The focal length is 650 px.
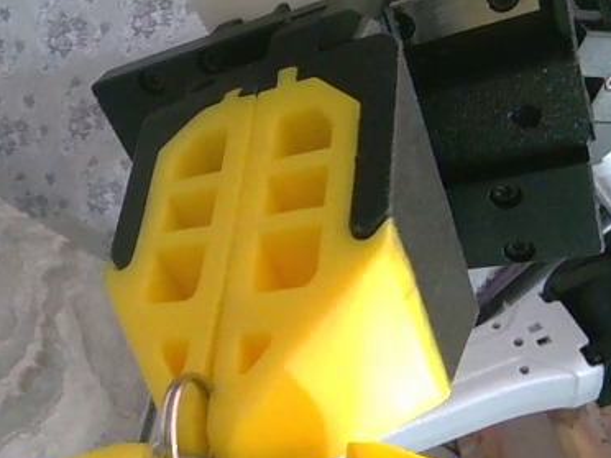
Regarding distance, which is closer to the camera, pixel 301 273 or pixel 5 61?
pixel 301 273

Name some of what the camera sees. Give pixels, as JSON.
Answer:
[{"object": "key ring", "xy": [179, 421]}]

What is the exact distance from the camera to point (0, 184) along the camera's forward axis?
681mm

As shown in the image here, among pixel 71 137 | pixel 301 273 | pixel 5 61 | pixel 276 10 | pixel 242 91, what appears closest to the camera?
pixel 301 273

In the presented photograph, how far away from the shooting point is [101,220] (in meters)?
0.706

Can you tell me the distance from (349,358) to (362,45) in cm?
5.4

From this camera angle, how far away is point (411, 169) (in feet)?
0.332

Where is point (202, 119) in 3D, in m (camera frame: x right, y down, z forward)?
(-0.019, -0.020, 0.117)

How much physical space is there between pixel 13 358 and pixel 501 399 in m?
0.367

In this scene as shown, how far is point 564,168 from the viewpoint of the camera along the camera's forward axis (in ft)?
0.438

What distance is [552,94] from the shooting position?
0.129m

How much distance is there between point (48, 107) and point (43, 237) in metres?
0.134

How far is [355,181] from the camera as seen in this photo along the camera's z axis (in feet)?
0.309

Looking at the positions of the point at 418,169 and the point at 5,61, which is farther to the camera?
the point at 5,61

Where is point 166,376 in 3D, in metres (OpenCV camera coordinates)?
(-0.020, 0.021, 0.090)

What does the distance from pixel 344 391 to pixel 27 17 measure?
616 millimetres

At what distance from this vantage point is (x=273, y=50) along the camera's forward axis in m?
0.120

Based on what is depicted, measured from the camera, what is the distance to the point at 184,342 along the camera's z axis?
92mm
